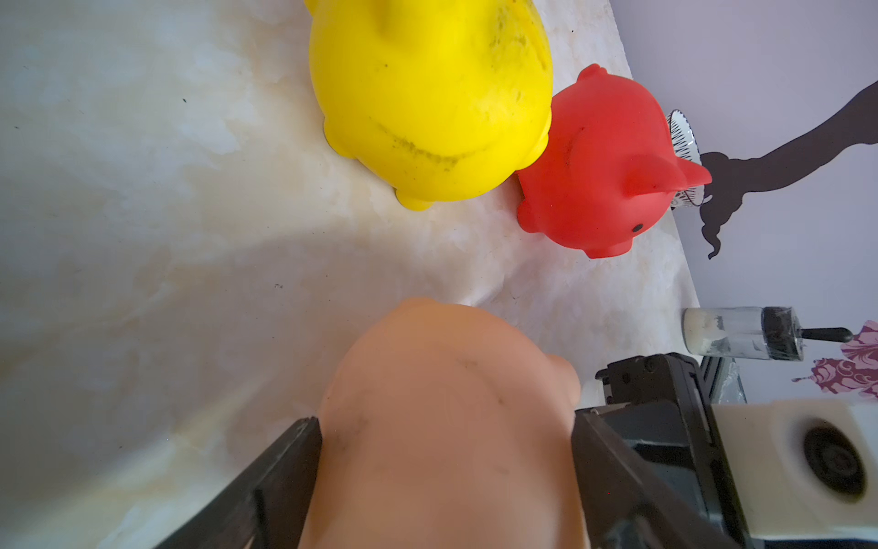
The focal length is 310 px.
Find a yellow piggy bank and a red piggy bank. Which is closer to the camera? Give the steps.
Yellow piggy bank: pixel (431, 75), depth ≈ 10.7 cm
Red piggy bank: pixel (608, 174), depth ≈ 19.1 cm
Compare the depths: 10.7 < 19.1
Answer: yellow piggy bank
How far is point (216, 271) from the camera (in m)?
0.131
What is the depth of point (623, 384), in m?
0.198
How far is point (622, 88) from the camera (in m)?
0.198
